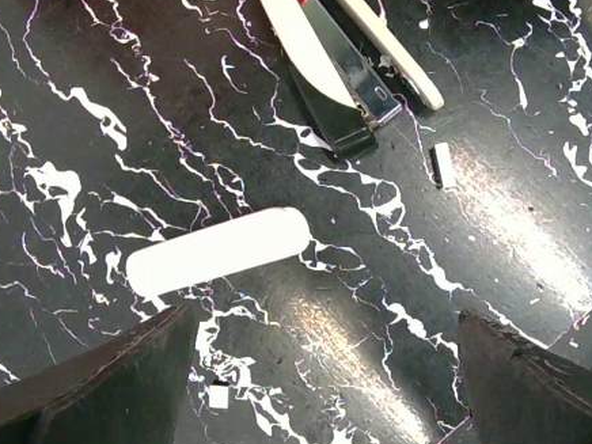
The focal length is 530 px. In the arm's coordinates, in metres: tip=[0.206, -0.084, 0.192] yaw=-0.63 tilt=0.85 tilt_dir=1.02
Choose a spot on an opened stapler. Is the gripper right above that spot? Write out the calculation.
Opened stapler: at (317, 29)
Where the gripper would land: (351, 276)
Error right in the image ≈ -0.020 m
Error up in the image ≈ 0.144 m
Image right, in the arm's axes = (cos(yaw), sin(yaw)) = (cos(-0.63), sin(-0.63)) = (0.808, -0.589)
Image up, in the arm's axes = (-sin(yaw), cos(yaw)) = (0.589, 0.808)
Move = error right × image right + error up × image up = -0.020 × (0.808, -0.589) + 0.144 × (0.589, 0.808) = (0.069, 0.128) m
Target = tip + move = (0.206, -0.084) + (0.069, 0.128) = (0.275, 0.044) m
Length of the move = √(0.069² + 0.128²) = 0.145 m
Lined up (within 0.02 m)? 0.145 ≥ 0.02, so no
